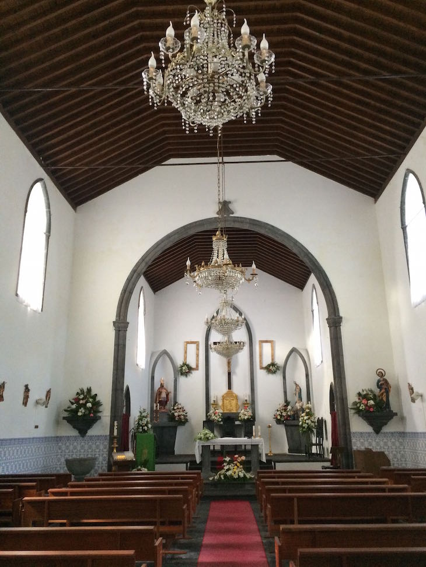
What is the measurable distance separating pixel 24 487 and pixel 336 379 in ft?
24.5

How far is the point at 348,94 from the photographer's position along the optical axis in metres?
9.09

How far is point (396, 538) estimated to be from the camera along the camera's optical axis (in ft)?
10.3

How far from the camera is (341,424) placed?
11.0m

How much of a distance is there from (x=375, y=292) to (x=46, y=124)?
8.25 meters

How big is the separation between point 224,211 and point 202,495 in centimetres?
676

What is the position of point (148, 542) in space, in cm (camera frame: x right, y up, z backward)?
(-43, -174, -324)

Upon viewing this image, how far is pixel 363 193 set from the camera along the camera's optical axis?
40.7 feet

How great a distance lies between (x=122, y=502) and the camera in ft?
14.9

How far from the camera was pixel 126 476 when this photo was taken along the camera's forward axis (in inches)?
288

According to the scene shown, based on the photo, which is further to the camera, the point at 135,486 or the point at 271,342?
the point at 271,342

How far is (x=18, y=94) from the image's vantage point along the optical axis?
27.5ft

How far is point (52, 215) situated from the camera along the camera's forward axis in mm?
10953

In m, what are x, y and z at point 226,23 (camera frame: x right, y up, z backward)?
(0.14, 2.74, -5.07)

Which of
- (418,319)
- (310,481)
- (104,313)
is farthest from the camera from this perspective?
(104,313)

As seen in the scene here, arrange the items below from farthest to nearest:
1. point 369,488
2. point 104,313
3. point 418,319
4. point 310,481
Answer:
point 104,313, point 418,319, point 310,481, point 369,488

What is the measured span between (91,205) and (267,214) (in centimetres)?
462

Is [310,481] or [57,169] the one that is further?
[57,169]

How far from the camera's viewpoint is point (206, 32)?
5031 millimetres

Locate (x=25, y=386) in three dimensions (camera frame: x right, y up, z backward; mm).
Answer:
(-3606, -1992, -9312)

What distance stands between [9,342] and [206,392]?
9.97 meters

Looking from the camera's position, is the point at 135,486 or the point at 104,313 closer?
the point at 135,486

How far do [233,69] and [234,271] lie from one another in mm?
5042
